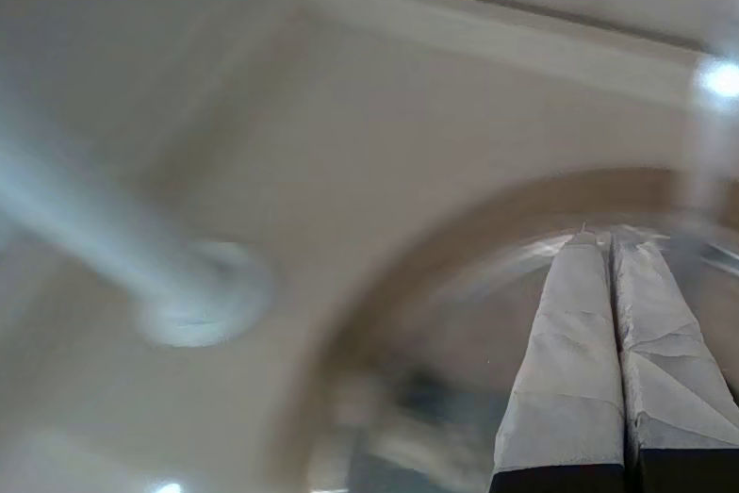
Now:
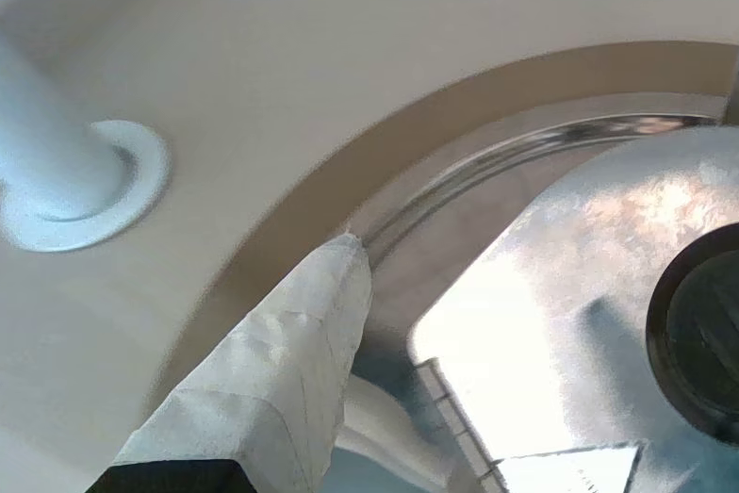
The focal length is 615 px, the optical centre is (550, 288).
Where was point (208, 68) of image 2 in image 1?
[289, 196]
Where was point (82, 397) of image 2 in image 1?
[231, 448]
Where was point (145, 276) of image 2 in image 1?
[263, 361]
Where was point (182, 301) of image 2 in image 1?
[290, 378]
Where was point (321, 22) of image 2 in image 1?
[369, 155]
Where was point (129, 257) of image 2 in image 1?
[250, 347]
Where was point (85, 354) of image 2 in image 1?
[228, 418]
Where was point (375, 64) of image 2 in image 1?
[411, 190]
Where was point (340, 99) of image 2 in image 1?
[388, 220]
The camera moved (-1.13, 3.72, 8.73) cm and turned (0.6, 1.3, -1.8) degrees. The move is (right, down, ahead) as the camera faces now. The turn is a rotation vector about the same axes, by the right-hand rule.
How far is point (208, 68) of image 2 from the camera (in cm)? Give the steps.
Same point in image 1: (289, 196)
Lens distortion: small
With the camera's turn undone = (289, 196) rotated by (-0.6, -1.3, 1.8) degrees = (276, 193)
Shift in y = 193 − 68 = 125 px
Pixels from centre = 193 − 288 = -95 px
Depth = (focal length × move down − pixels from centre × move ahead) ÷ shift = (615 × 3.72 − (-95) × 8.73) ÷ 125 = (2287.8 − (-829.35)) ÷ 125 = 3117.15 ÷ 125 = 24.9 cm
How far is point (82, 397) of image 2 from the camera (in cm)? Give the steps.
Same point in image 1: (231, 448)
Lens distortion: small
With the camera's turn undone = (231, 448) rotated by (-0.6, -1.3, 1.8) degrees = (207, 446)
Shift in x = 207 − 82 = 125 px
Pixels from centre = 207 − 550 = -343 px
Depth = (focal length × move right − pixels from centre × move ahead) ÷ shift = (615 × (-1.13) − (-343) × 8.73) ÷ 125 = (-694.95 − (-2994.39)) ÷ 125 = 2299.44 ÷ 125 = 18.4 cm
